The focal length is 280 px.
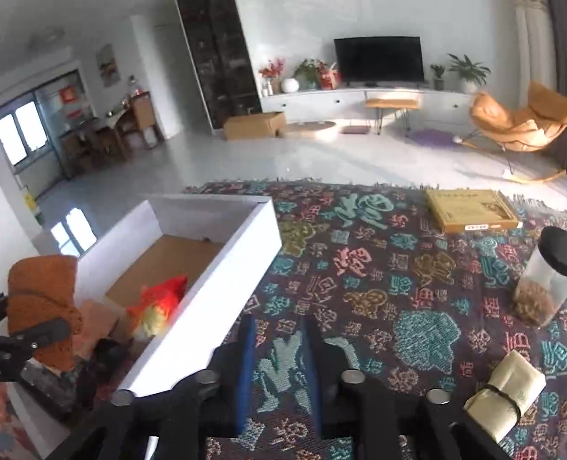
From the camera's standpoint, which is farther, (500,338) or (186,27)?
(186,27)

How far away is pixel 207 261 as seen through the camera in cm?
50.5

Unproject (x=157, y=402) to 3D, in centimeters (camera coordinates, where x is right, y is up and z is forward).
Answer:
(-3.7, -5.1, 6.6)

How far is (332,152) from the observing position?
2272 mm

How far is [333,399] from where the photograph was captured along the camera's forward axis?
0.07 meters

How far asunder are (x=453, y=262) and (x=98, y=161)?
497.9 centimetres

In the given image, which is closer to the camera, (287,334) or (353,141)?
(287,334)

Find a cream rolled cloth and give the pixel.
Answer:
(509,389)

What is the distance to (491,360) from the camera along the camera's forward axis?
25.3cm

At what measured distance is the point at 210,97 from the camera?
325.3cm

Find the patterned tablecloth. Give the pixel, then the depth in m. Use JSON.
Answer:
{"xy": [369, 290], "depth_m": 0.395}

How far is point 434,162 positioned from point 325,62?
164.4 centimetres

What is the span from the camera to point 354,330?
1.130ft

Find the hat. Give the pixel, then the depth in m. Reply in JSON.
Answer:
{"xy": [44, 299], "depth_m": 0.192}

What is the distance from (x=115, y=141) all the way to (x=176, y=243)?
4.20m

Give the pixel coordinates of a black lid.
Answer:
(562,251)

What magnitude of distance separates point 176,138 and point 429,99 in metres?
3.56

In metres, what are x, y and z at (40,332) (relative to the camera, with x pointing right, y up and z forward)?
(-0.191, -0.076, 0.148)

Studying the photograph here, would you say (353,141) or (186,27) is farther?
(186,27)

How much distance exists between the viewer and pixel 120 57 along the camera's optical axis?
351.1cm

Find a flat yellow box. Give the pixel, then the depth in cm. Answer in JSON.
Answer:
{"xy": [472, 210], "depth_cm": 46.5}

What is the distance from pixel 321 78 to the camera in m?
2.64
